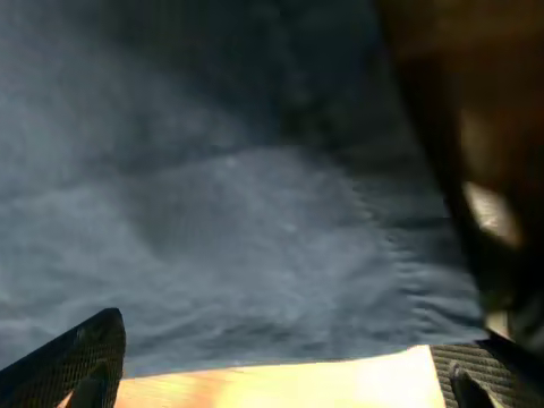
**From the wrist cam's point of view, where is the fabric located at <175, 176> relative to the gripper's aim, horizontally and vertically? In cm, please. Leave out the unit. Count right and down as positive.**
(-2.6, -3.8)

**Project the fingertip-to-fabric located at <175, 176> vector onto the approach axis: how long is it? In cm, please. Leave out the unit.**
1.6

